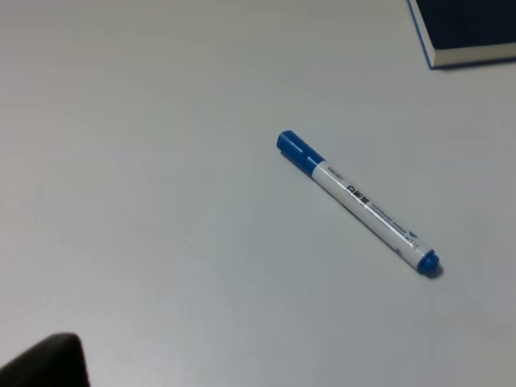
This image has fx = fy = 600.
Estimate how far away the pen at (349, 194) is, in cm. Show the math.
Actual size ~ 14.0 cm
Edge pixels: (280, 134), (437, 271)
Size in pixels = sqrt((437 - 280)**2 + (271 - 134)**2) = 208 px
Depth = focal length * actual size / size in pixels = 600 * 14.0 / 208 = 40.4 cm
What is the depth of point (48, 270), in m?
0.37
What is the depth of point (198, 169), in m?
0.41
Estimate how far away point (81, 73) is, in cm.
45.6
